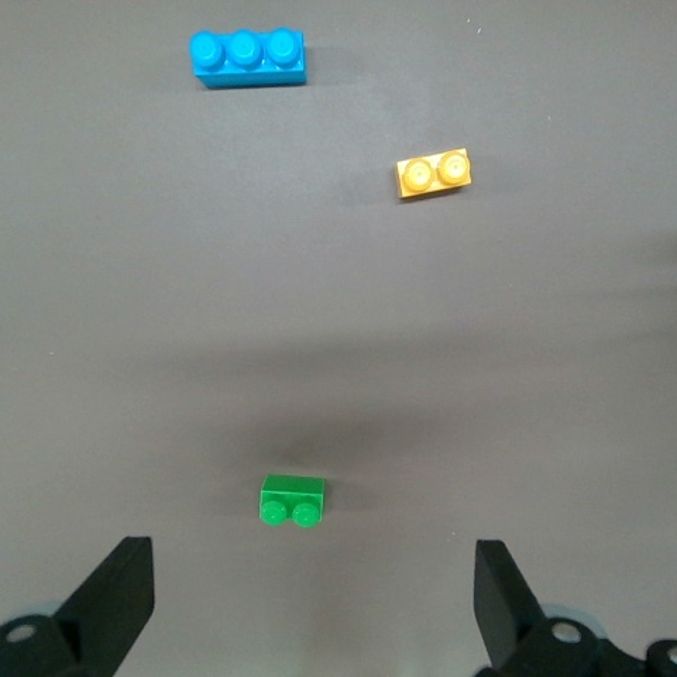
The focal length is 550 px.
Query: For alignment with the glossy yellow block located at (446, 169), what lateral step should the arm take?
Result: Right by 9.3 cm.
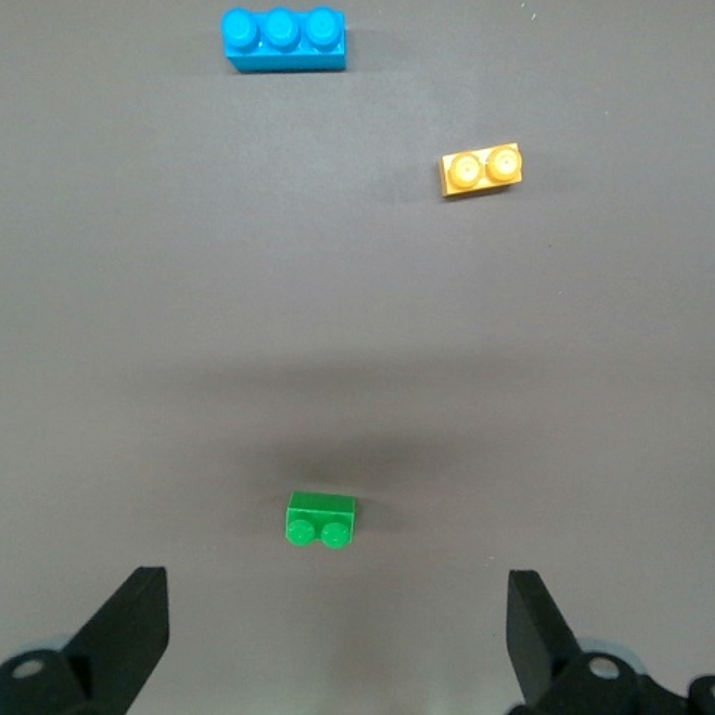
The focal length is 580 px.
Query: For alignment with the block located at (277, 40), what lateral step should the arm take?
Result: Left by 6.7 cm.
